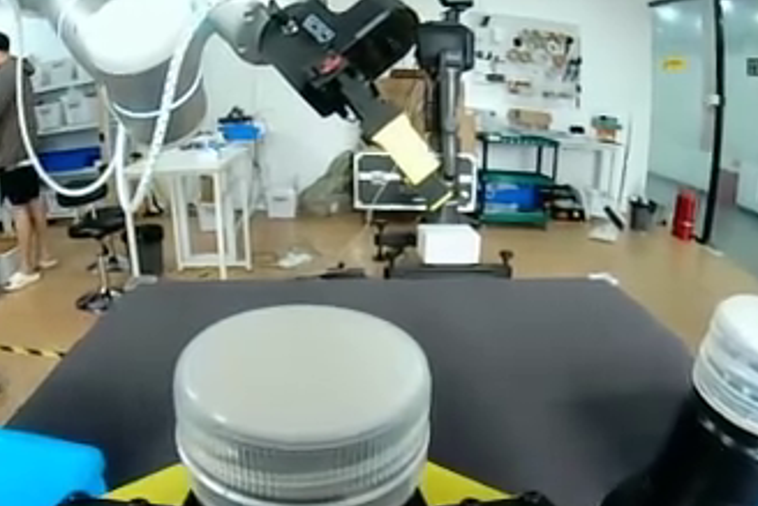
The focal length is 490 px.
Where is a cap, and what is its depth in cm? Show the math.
Pixel: (299, 398)
Edge pixels: (176, 422), (428, 422)
Size in the image = 428 - 176 = 252 px
Real size ≈ 4.3 cm
Distance = focal length · real size / size in the image = 490 · 4.3 / 252 = 8.4 cm
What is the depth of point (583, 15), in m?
3.716
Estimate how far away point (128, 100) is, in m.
0.417
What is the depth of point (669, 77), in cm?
362.0
